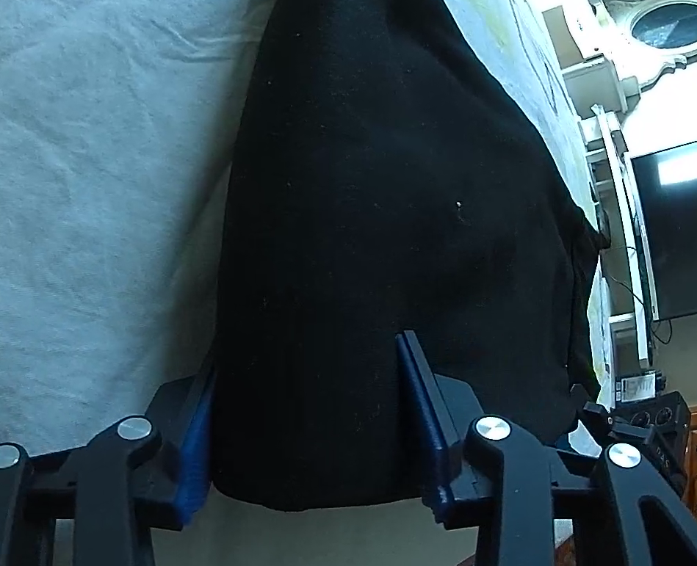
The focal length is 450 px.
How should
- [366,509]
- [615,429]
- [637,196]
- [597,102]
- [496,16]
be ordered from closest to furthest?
1. [366,509]
2. [615,429]
3. [496,16]
4. [637,196]
5. [597,102]

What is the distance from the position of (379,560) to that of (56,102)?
200 millimetres

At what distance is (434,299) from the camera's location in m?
0.152

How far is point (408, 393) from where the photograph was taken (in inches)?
4.14

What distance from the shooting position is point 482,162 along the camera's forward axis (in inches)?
7.63

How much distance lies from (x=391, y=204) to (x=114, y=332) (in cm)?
8.6

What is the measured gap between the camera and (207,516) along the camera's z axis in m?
0.109

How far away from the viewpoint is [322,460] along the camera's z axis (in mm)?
98

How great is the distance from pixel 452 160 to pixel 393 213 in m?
0.054

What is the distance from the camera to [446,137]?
17.4 cm

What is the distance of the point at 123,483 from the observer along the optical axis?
2.47 inches

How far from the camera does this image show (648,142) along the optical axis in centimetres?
194.7

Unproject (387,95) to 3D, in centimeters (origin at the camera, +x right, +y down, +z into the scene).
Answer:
(1.4, -6.3, 14.4)

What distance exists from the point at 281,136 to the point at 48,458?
9.6 centimetres

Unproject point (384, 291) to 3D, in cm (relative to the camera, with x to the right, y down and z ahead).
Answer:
(1.0, 0.2, 12.4)

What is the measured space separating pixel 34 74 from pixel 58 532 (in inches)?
4.27

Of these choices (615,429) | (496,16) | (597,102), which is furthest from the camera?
(597,102)

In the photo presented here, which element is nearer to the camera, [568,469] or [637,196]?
[568,469]

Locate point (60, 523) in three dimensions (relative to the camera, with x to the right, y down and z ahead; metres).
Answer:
(-0.062, 0.056, 0.076)

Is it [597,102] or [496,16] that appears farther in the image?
[597,102]

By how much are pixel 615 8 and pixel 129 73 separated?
3.315 metres

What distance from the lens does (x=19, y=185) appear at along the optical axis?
0.079 m

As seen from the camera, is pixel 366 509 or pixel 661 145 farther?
pixel 661 145
